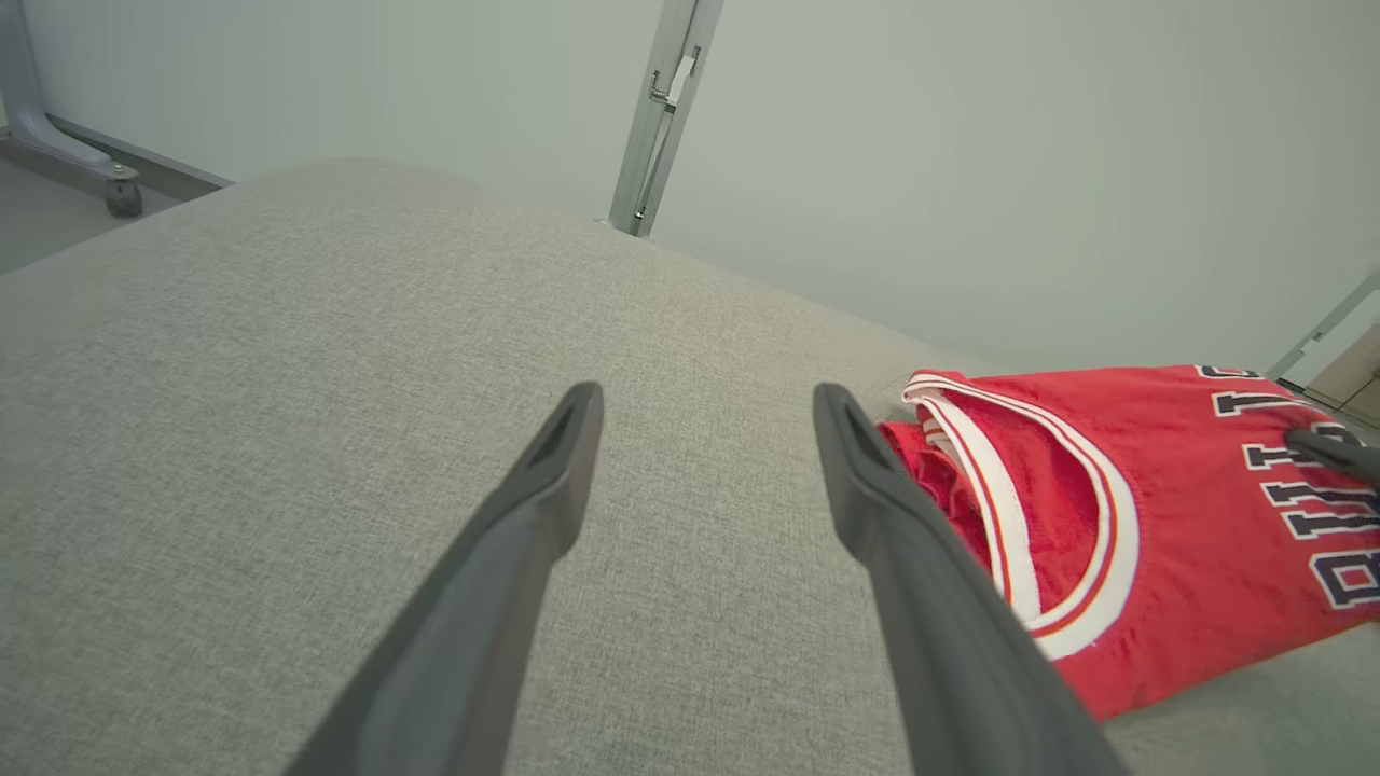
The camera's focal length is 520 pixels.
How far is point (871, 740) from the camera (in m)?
0.18
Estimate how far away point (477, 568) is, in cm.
6.4
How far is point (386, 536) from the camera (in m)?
0.17
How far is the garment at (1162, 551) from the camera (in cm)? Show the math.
True size ≈ 14.6 cm
Edges: (1094, 371), (1210, 677)
Apparent size = √((1210 - 1094)² + (677 - 371)²) = 327 px
Depth = focal length × true size / apparent size = 520 × 14.6 / 327 = 23.2 cm
